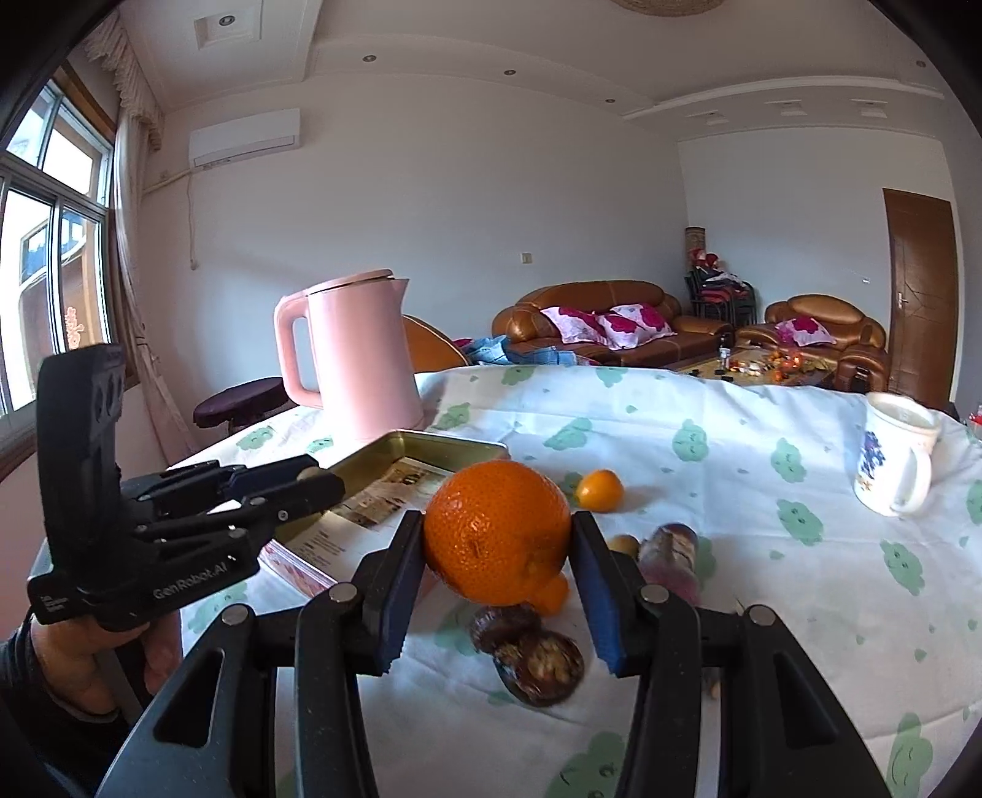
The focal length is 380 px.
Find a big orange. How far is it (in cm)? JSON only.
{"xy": [496, 525], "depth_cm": 9.9}
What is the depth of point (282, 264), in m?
2.044
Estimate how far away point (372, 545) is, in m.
0.293
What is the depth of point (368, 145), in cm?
205.4
